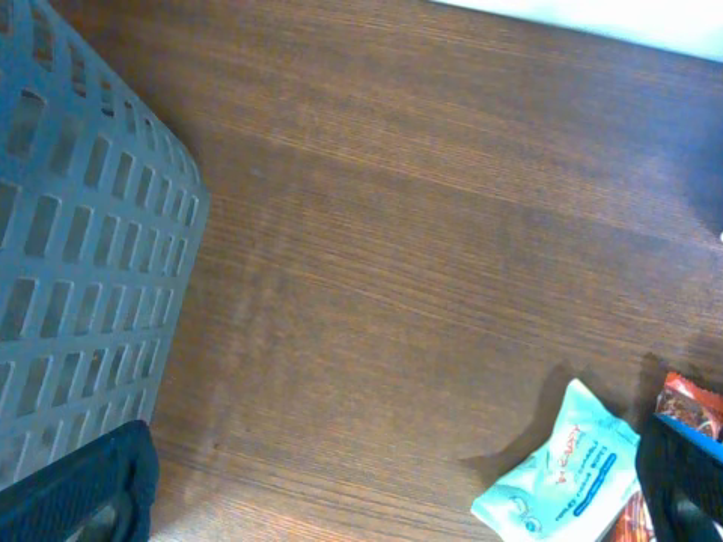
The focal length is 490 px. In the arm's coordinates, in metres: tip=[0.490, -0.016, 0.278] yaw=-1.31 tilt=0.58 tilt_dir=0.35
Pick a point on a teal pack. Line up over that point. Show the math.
Teal pack: at (558, 497)
Going straight down, the gripper lands at: (419, 361)
Error right in the image ≈ 0.098 m
Error up in the image ≈ -0.092 m
Image right, in the arm's axes = (cos(yaw), sin(yaw)) = (cos(-1.31), sin(-1.31)) = (0.258, -0.966)
Image up, in the arm's axes = (-sin(yaw), cos(yaw)) = (0.966, 0.258)
Move = error right × image right + error up × image up = 0.098 × (0.258, -0.966) + (-0.092) × (0.966, 0.258) = (-0.064, -0.118) m
Goal = tip + move = (0.490, -0.016) + (-0.064, -0.118) = (0.426, -0.134) m
Distance to move = √((-0.064)² + (-0.118)²) = 0.134 m
Lined up already (within 0.02 m)? 0.134 ≥ 0.02, so no
